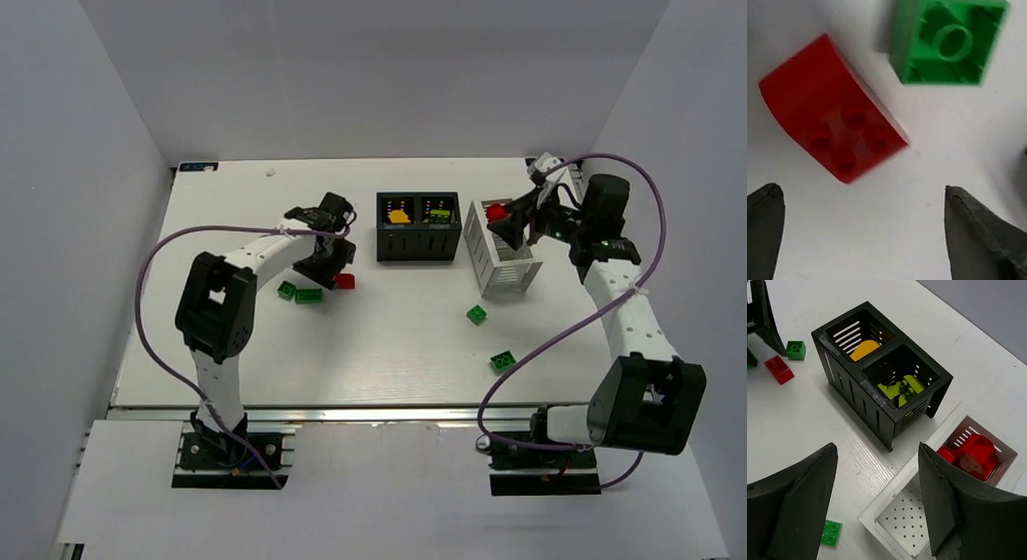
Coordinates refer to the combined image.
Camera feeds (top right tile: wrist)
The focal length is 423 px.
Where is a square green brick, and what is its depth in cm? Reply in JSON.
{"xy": [948, 31], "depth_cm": 14.4}
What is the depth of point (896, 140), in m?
0.17
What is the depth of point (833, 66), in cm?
14.6
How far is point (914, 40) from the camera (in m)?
0.14
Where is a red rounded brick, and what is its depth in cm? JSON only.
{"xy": [834, 107], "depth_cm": 15.1}
